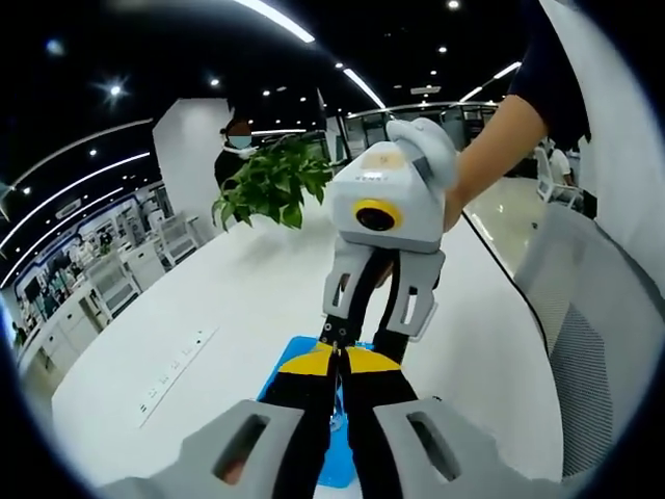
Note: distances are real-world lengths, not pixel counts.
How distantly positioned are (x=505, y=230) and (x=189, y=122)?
14.387 feet

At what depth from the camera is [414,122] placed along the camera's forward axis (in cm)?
11.1

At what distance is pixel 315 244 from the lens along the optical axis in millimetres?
652

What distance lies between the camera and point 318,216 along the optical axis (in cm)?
92.3

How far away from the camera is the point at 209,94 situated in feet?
8.124

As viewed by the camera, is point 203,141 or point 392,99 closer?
point 203,141

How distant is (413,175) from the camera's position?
105 millimetres

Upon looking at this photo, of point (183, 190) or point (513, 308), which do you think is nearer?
point (513, 308)

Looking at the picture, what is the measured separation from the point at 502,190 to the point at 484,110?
2760 mm

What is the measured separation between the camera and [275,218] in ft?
1.982

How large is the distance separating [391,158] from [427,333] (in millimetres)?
258

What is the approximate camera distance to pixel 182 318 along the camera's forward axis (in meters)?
0.432

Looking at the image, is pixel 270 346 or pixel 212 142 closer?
pixel 270 346

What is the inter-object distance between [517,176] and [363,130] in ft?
13.794

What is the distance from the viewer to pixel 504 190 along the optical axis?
3116mm

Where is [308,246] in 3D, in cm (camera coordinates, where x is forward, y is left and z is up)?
(65.2, 8.7, 1.0)

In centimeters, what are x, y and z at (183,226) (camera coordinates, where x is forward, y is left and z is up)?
(227.8, 194.9, 30.7)
